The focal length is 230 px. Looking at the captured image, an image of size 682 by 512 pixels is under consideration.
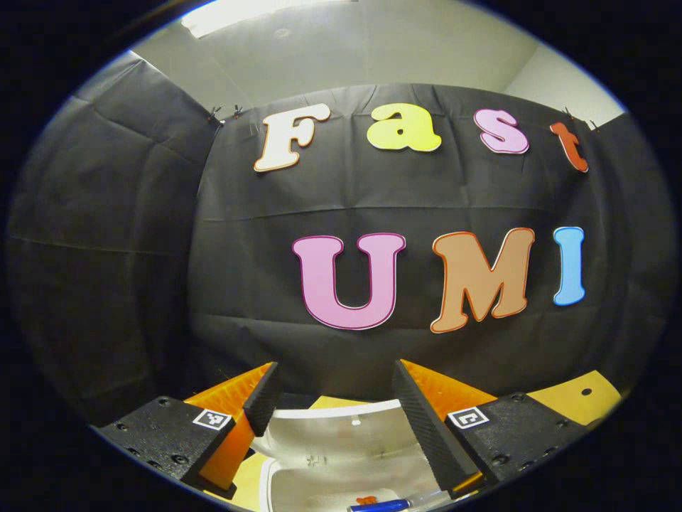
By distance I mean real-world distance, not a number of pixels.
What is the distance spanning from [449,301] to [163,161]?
93.8cm

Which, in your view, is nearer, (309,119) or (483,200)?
(483,200)

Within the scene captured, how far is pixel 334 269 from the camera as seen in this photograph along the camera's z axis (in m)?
0.59

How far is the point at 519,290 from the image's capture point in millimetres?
470

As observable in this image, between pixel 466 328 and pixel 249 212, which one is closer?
pixel 466 328

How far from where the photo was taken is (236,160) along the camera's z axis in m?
0.69

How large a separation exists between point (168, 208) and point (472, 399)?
2.583 feet

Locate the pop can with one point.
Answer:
(382, 505)

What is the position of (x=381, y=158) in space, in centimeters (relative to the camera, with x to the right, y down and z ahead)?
(11.5, -31.4, 58.0)

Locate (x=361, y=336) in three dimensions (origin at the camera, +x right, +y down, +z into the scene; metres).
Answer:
(0.058, 0.251, 0.578)

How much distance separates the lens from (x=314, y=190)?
61.0 centimetres

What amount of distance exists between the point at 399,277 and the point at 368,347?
0.24m

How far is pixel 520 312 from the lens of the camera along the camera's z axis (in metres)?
0.47

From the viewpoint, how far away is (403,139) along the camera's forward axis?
56.9 centimetres

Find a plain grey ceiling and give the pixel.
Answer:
(347, 50)

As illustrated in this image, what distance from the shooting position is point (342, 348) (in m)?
0.59

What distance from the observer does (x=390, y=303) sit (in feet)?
1.82

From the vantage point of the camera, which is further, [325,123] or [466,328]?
[325,123]

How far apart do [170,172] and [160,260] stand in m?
0.32
